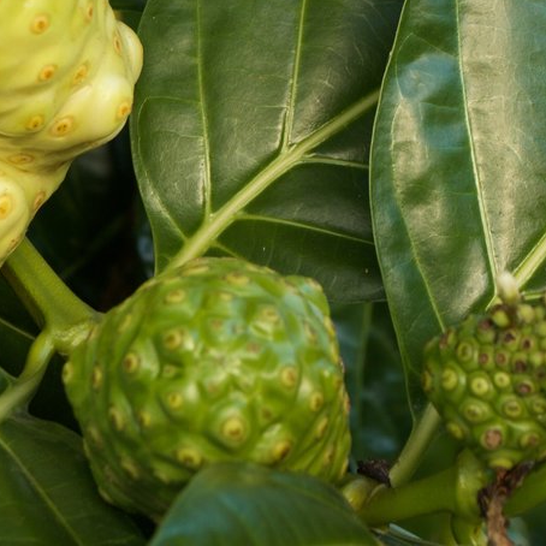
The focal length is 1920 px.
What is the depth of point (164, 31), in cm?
46.0
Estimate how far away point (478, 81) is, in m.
0.447
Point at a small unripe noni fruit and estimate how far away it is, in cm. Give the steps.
Location: (208, 381)
Edges: (77, 417), (337, 346)
Apparent span = sqrt((337 - 77)^2 + (417 - 346)^2) = 270 px
Actual span: about 5.3 cm
Depth = focal length * actual span / apparent span = 1920 * 5.3 / 270 = 37.7 cm
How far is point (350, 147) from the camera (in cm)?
47.2
